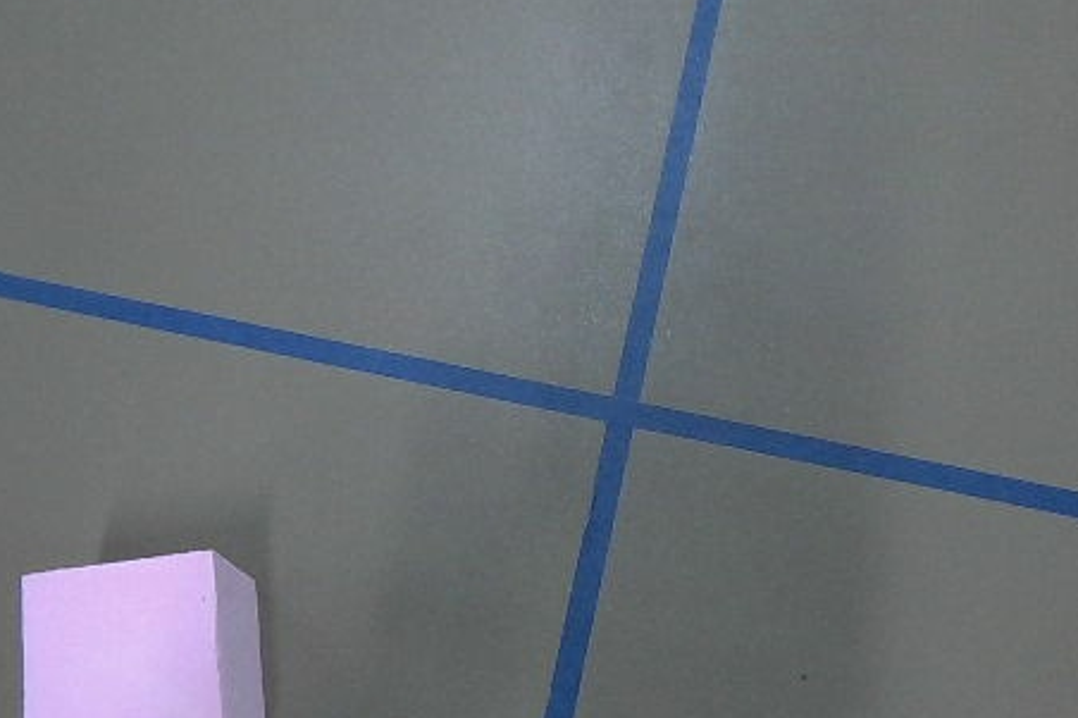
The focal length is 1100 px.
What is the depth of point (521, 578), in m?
0.40
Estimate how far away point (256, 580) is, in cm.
40.2
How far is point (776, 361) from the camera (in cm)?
42.0
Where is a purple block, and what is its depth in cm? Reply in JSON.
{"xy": [141, 650], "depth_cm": 33.5}
